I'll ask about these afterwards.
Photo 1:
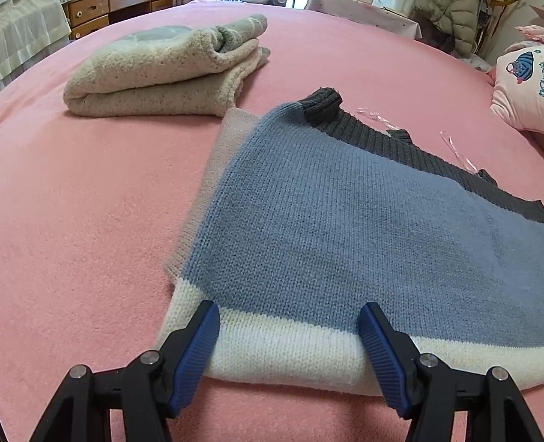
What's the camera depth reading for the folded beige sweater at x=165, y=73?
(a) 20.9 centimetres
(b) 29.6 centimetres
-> (a)
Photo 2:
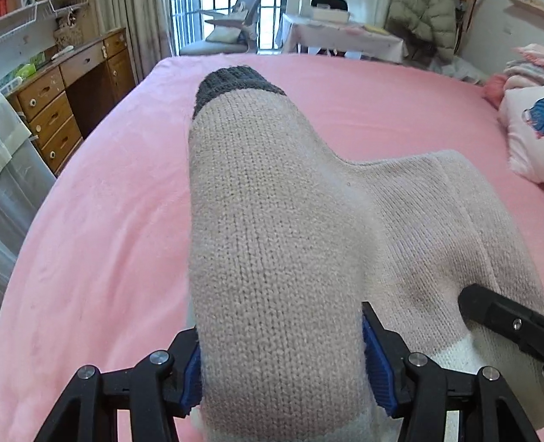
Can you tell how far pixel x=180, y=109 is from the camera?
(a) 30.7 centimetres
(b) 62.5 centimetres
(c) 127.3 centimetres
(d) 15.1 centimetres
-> (b)
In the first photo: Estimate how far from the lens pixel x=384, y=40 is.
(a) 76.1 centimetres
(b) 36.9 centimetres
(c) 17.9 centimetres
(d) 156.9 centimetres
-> (a)
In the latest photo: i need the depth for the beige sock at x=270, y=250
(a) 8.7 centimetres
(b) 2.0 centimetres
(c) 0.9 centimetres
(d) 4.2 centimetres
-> (a)
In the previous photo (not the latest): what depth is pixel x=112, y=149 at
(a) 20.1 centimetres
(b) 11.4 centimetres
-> (a)
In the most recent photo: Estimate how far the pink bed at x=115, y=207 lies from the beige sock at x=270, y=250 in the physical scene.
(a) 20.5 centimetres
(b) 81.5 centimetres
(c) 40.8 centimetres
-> (c)
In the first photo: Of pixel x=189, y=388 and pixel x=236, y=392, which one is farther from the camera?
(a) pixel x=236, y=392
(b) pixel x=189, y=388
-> (a)
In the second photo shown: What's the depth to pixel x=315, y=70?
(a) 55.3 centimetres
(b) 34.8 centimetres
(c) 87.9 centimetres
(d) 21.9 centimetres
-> (c)
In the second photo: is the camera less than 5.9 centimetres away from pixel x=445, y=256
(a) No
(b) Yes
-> (a)
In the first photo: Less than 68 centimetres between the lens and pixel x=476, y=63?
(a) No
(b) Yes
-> (a)
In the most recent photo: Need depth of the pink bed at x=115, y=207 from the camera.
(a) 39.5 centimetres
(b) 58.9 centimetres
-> (a)
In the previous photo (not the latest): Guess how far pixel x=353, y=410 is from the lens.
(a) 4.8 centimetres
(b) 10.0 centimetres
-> (b)
